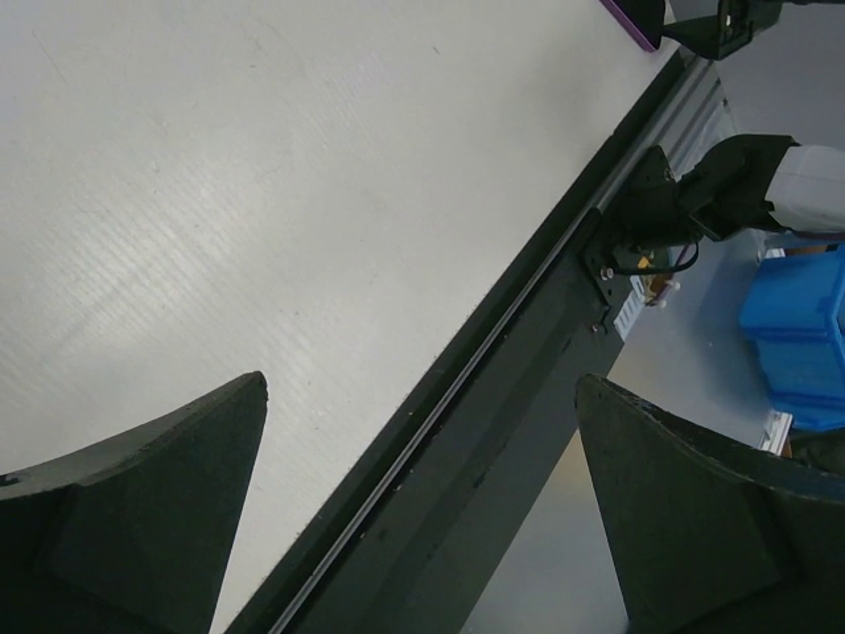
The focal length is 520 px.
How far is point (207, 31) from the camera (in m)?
0.283
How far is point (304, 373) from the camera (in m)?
0.322
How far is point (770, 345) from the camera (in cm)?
71.4
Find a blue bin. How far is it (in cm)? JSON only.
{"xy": [790, 317], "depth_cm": 67.1}
